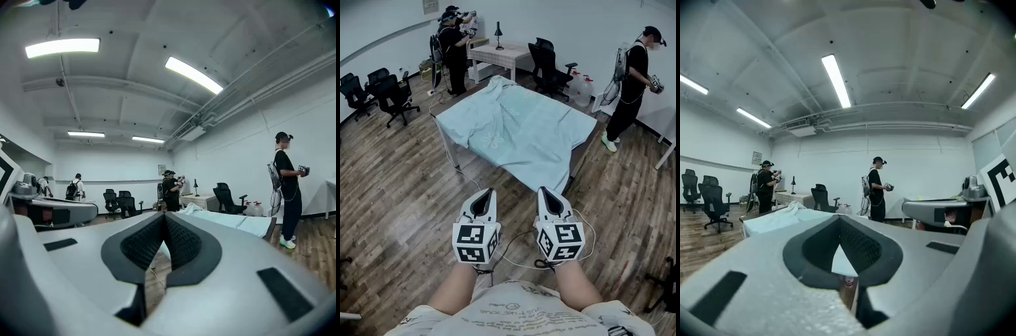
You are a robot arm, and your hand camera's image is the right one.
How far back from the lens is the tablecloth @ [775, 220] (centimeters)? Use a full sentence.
Relative to the camera, the tablecloth @ [775, 220] sits at a depth of 75.9 cm.
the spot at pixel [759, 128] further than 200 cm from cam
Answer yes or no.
Yes
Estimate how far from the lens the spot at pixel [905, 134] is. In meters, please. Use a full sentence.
In this image, the depth of the spot at pixel [905, 134] is roughly 2.915 m.
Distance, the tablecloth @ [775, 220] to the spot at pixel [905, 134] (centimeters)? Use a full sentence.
The distance from the tablecloth @ [775, 220] to the spot at pixel [905, 134] is 370.7 cm.
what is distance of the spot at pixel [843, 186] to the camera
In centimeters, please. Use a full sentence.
The z-distance from the camera to the spot at pixel [843, 186] is 306.3 cm.
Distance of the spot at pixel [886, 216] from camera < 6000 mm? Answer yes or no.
Yes
